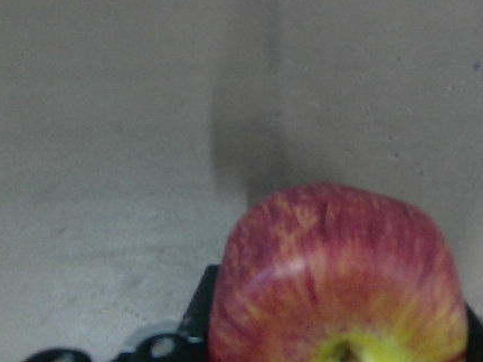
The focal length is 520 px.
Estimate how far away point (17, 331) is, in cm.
17.2
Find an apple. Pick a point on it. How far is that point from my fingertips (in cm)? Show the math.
Where the fingertips would meet: pixel (320, 292), depth ≈ 16.0 cm
Apple: pixel (338, 279), depth ≈ 10.6 cm
Forward = object depth - fingertip depth = 10.6 - 16.0 = -5.4 cm
Right of the fingertips ≈ -0.1 cm
Down from the fingertips ≈ -2.2 cm
Straight-line distance = √(forward² + right² + down²) = √((-5.4)² + (-0.1)² + (-2.2)²) = 5.8 cm
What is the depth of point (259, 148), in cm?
16.3
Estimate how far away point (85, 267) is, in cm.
16.9
